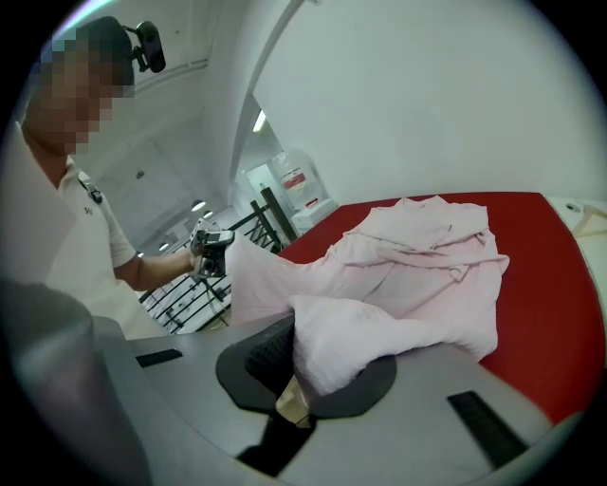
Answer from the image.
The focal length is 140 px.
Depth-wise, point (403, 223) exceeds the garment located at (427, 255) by 17.2 cm.
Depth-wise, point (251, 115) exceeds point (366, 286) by 102.3 cm.
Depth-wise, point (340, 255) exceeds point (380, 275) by 15.0 cm.
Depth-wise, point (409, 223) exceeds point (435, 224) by 10.1 cm.
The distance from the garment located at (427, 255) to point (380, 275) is 13.3 cm.
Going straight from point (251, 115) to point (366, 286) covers 214.0 cm.
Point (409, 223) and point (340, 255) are 28.0 cm apart.
